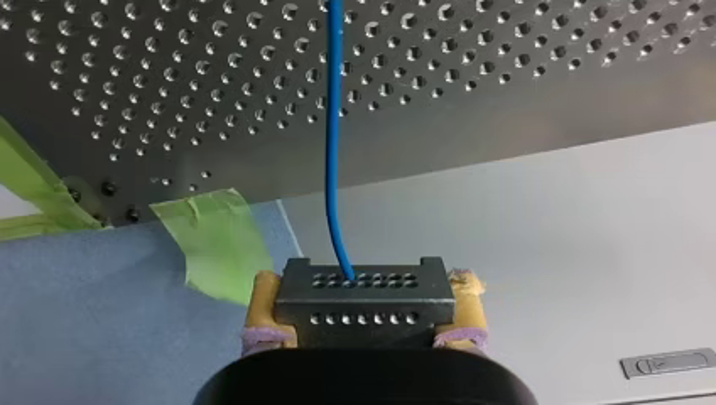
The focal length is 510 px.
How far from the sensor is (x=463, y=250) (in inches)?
17.99

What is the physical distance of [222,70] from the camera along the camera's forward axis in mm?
297

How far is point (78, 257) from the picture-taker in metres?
0.455

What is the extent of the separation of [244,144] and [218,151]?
0.062ft

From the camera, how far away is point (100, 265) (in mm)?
464

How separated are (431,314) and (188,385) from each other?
21.14 inches

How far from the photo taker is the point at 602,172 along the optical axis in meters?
0.384

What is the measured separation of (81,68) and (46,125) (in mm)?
58

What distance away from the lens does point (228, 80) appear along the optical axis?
30.6 cm

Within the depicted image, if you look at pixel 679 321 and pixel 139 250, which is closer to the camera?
pixel 139 250

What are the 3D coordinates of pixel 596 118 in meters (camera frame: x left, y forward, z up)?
(-0.154, 0.331, 0.063)

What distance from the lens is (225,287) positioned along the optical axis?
1.365ft

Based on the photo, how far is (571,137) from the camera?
1.126 feet

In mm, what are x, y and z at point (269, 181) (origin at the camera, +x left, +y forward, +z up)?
(66, 369, 26)

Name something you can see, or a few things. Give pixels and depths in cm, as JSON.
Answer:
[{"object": "connector", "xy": [363, 296], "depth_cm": 11.5}]

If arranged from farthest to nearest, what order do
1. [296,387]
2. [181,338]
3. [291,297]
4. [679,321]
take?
1. [679,321]
2. [181,338]
3. [291,297]
4. [296,387]

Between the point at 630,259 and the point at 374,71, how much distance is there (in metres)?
0.331

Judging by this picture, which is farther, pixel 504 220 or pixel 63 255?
pixel 63 255
